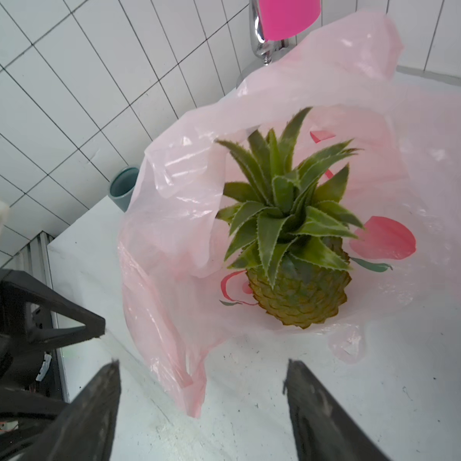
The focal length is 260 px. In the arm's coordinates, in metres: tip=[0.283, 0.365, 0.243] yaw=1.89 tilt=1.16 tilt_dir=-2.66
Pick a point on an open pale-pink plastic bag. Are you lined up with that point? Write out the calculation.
Open pale-pink plastic bag: pixel (174, 223)
Going straight down, the gripper lands at: (280, 424)
Gap right in the picture ~ -0.040 m
Gap up in the picture ~ 0.111 m
Picture right, in the arm's axes = (cos(yaw), sin(yaw)) = (cos(1.89), sin(1.89)) = (-0.314, 0.949)
Picture up, in the arm's axes = (-sin(yaw), cos(yaw)) = (-0.949, -0.314)
Move = gap right * picture right + gap up * picture up = -0.040 * (-0.314, 0.949) + 0.111 * (-0.949, -0.314) = (-0.093, -0.073) m
Target = tip + move = (0.283, 0.365) + (-0.093, -0.073) = (0.190, 0.292) m
Length of the move = sqrt((-0.093)**2 + (-0.073)**2) = 0.118 m
Lined up (within 0.02 m)? 0.118 >= 0.02, so no
